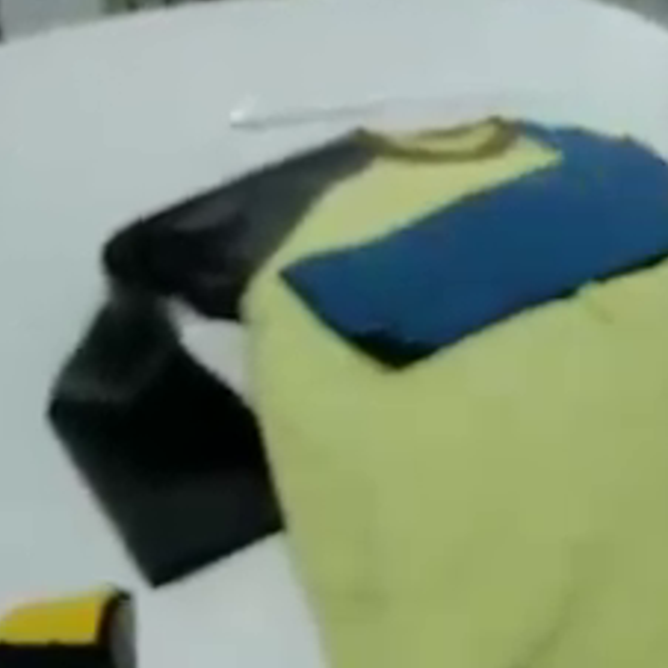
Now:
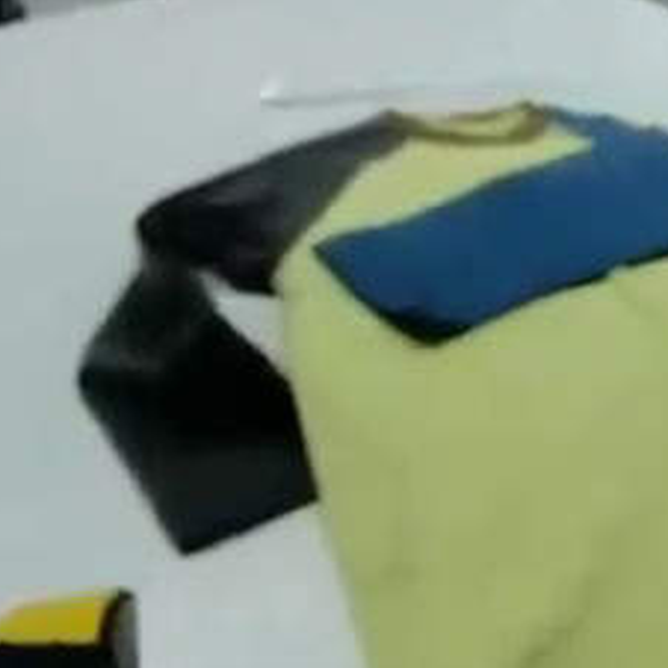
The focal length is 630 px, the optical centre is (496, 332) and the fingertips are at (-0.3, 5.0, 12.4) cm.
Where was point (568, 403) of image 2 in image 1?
[539, 423]
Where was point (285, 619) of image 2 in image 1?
[254, 648]
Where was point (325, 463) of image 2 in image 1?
[291, 492]
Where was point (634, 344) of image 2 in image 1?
[605, 360]
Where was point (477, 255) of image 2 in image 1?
[445, 275]
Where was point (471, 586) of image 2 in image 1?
[442, 611]
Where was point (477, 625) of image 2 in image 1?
[449, 649]
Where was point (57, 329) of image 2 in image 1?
[29, 356]
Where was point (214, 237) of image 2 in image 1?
[181, 264]
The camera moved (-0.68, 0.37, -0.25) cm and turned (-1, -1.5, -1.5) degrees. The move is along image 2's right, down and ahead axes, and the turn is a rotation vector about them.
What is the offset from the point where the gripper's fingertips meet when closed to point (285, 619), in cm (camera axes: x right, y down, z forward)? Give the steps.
Same point in image 1: (254, 648)
Lens distortion: too large to triangulate
Estimated depth ≈ 17.3 cm
Right of the camera ≈ -6.6 cm
Down from the camera ≈ 8.9 cm
Offset = (right, down, depth) - fingertips = (-6.6, 8.9, 17.3) - (-0.3, 5.0, 12.4) = (-6.3, 3.9, 4.9) cm
If I closed now, would that point be between the fingertips? no
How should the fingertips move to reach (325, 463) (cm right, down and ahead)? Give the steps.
Same point in image 1: (291, 492)
Lens distortion: too large to triangulate
Estimated depth ≈ 21.7 cm
Right of the camera ≈ -6.2 cm
Down from the camera ≈ 4.7 cm
Offset = (right, down, depth) - fingertips = (-6.2, 4.7, 21.7) - (-0.3, 5.0, 12.4) = (-5.9, -0.3, 9.3) cm
If I closed now, would that point be between the fingertips? no
